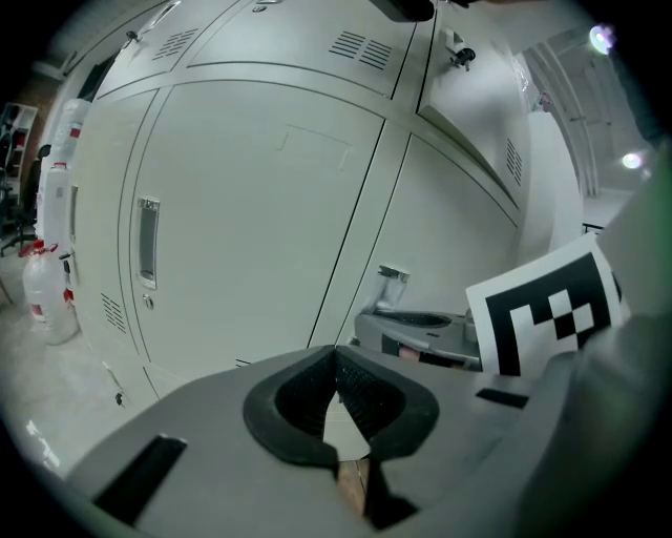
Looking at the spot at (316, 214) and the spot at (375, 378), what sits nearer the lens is the spot at (375, 378).
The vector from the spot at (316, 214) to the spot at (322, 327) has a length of 120 millimetres.
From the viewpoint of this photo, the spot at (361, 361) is 78 millimetres away.
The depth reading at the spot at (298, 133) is 114 millimetres.
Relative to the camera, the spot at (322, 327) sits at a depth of 173 millimetres.
